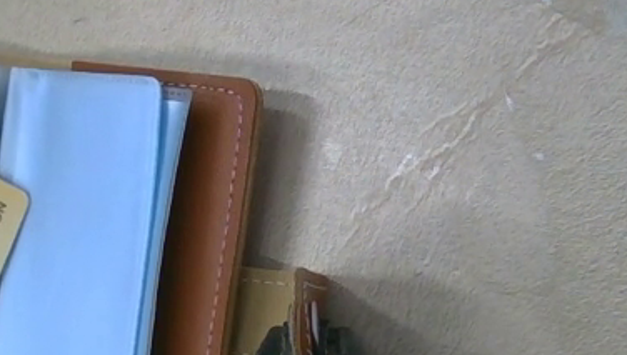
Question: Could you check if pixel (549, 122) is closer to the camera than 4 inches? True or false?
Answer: False.

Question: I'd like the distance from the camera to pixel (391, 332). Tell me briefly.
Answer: About 5.9 inches from the camera.

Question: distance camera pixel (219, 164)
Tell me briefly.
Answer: It's about 6.2 inches away.

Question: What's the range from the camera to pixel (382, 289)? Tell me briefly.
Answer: Maybe 5.9 inches.

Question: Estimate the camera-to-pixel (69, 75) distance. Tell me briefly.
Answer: The camera is 6.7 inches from pixel (69, 75).

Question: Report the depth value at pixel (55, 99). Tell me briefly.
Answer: The depth is 6.8 inches.

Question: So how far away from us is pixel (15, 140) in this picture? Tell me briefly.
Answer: Pixel (15, 140) sits about 7.0 inches away.

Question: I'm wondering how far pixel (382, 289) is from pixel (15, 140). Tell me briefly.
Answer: Around 3.8 inches.

